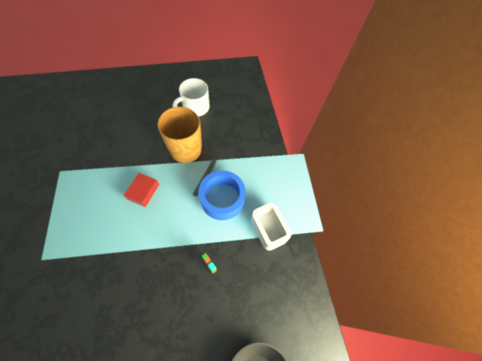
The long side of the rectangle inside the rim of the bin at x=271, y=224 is 6.8cm.
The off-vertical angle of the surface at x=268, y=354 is 36 deg.
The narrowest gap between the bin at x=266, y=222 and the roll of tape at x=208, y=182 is 2.9cm.
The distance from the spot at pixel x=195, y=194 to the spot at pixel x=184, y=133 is 16.7cm.
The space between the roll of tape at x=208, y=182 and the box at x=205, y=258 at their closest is 8.3cm.
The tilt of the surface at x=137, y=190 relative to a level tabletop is 0 deg.
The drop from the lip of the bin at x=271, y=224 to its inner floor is 3.4cm.
